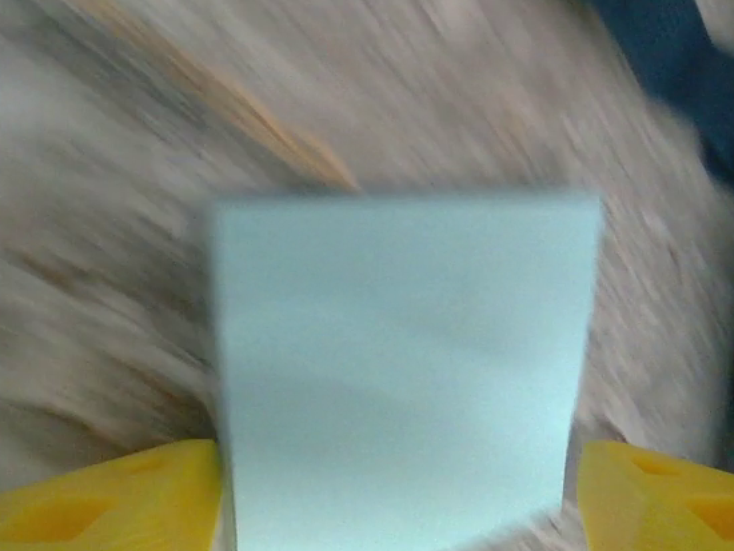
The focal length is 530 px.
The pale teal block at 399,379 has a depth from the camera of 0.093 m.
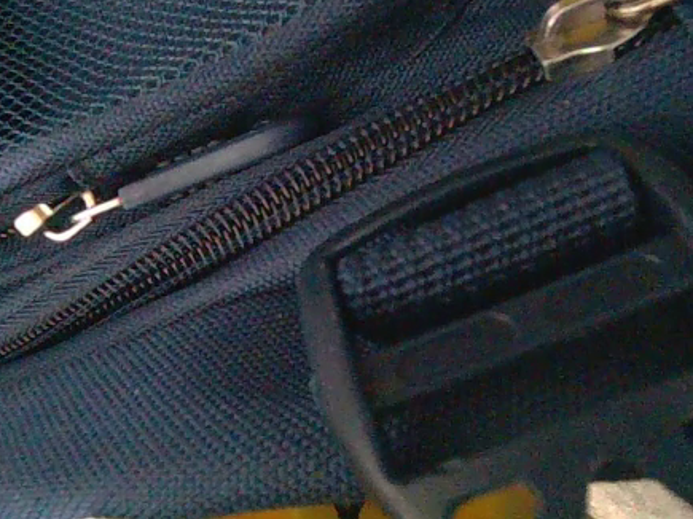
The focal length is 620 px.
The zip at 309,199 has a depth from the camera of 0.085 m.
